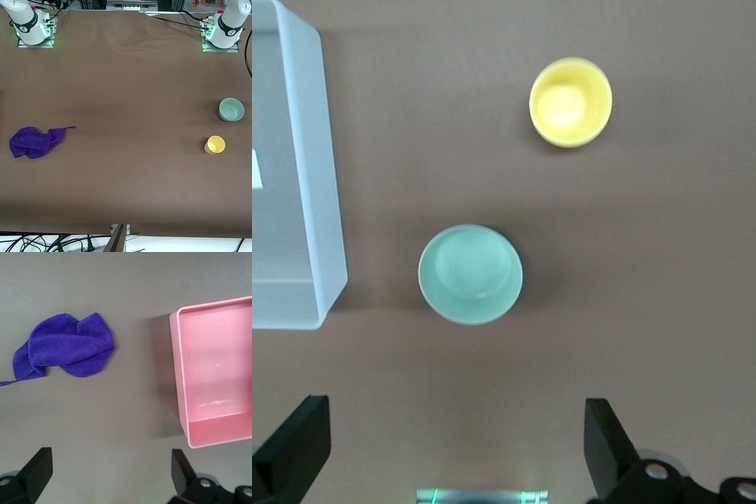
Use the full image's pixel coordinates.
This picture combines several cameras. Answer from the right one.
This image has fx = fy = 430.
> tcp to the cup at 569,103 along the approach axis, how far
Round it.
13 in
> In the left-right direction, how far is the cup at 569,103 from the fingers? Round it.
4 in to the right
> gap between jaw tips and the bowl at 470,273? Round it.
15 in
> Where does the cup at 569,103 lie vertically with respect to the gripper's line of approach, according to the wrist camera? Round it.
7 in up
